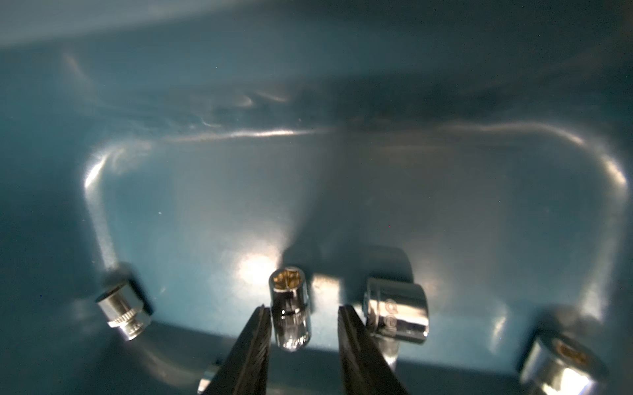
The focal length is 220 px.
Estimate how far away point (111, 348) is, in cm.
12.4
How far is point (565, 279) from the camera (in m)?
0.082
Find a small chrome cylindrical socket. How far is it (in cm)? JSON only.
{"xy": [286, 281], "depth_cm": 9.5}
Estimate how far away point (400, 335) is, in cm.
8.3
